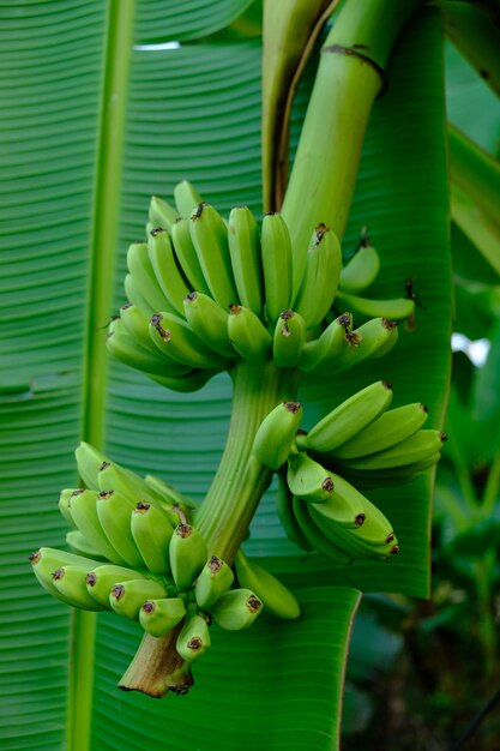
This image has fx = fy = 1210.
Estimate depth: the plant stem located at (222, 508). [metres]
1.05 metres.
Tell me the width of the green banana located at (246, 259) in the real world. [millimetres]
26 millimetres.
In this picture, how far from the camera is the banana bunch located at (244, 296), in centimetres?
109 centimetres.
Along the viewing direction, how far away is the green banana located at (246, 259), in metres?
1.08 metres.
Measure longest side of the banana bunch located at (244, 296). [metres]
0.26 metres.
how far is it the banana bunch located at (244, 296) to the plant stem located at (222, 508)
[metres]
0.19 metres.
